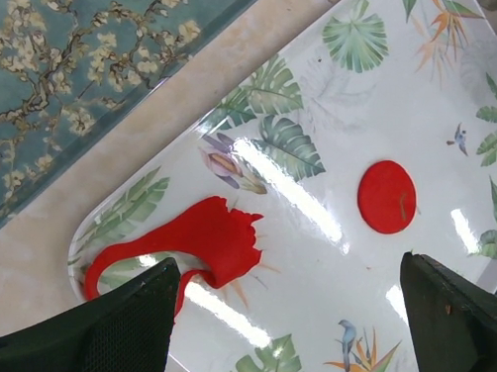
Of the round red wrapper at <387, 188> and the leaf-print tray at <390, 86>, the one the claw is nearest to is the round red wrapper.
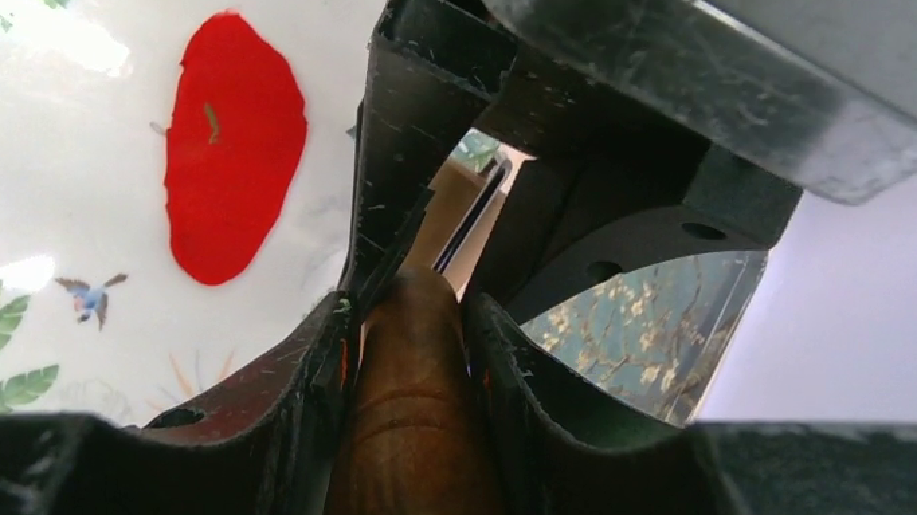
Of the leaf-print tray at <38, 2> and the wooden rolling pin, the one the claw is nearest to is the wooden rolling pin.
